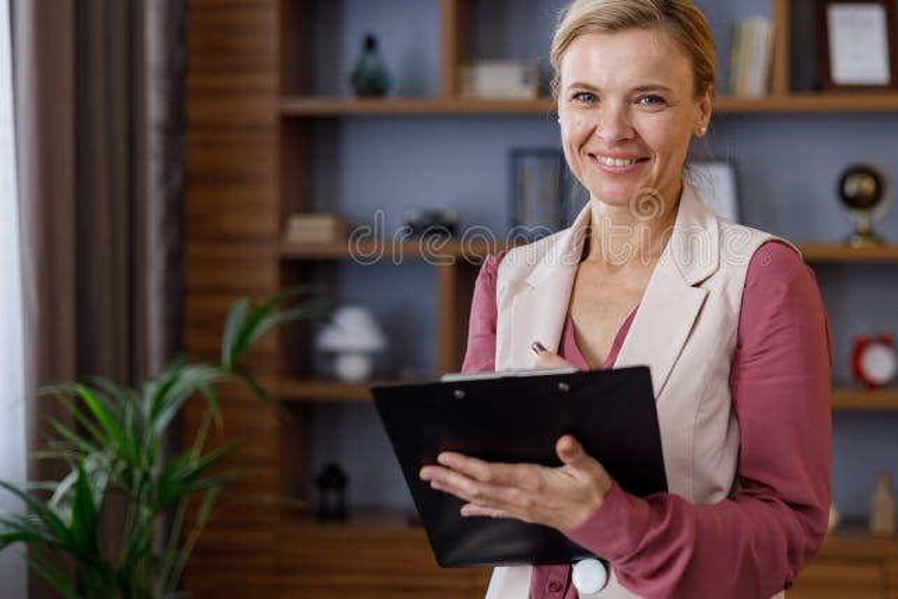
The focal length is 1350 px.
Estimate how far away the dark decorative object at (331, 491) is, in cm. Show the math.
Endpoints: (331, 461), (330, 520)
Physical size: about 16.3 cm
Size in pixels = sqrt((331 - 330)^2 + (520 - 461)^2) = 59 px
Depth = focal length * physical size / size in pixels = 1350 * 16.3 / 59 = 373.0 cm
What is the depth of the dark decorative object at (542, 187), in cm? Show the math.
Endpoints: (531, 147), (531, 239)
Physical size: about 25.6 cm
Size in pixels = 239 - 147 = 92 px
Depth = focal length * physical size / size in pixels = 1350 * 25.6 / 92 = 375.7 cm
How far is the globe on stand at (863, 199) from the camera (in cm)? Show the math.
Endpoints: (863, 162), (863, 247)
Physical size: about 22.8 cm
Size in pixels = 247 - 162 = 85 px
Depth = focal length * physical size / size in pixels = 1350 * 22.8 / 85 = 362.1 cm
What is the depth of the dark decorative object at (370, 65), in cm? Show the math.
Endpoints: (370, 33), (370, 98)
Physical size: about 18.0 cm
Size in pixels = 98 - 33 = 65 px
Depth = focal length * physical size / size in pixels = 1350 * 18.0 / 65 = 373.8 cm
